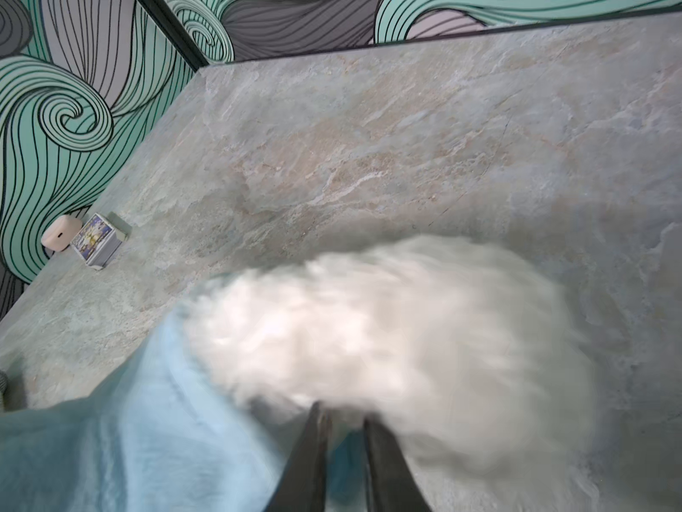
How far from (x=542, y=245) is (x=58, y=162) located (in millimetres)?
747

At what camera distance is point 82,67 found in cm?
52.1

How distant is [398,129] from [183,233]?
0.304 m

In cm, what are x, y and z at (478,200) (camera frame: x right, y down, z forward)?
(11.8, -4.5, 24.5)

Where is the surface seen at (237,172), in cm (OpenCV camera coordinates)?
(-14.3, -10.9, 40.2)

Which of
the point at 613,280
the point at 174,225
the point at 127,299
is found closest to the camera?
the point at 613,280

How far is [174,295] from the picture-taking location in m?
0.343

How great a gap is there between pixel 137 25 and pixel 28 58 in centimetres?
19.1

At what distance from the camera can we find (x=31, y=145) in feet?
1.620

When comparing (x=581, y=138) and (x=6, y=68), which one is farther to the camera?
(x=6, y=68)

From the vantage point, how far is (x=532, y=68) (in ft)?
0.930

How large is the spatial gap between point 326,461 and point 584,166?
270 mm

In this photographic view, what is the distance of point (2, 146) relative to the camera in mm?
468

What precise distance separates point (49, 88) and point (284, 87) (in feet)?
1.354

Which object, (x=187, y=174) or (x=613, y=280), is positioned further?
(x=187, y=174)

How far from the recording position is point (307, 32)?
481 millimetres

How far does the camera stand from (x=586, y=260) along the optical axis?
19.5 cm

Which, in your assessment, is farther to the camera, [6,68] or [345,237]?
[6,68]

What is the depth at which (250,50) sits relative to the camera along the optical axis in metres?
0.571

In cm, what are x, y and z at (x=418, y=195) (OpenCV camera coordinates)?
(7.3, -5.3, 27.0)

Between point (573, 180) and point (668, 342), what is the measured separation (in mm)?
118

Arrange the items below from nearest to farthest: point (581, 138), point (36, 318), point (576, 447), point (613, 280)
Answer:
point (576, 447), point (613, 280), point (581, 138), point (36, 318)

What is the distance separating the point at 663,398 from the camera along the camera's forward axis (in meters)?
0.154
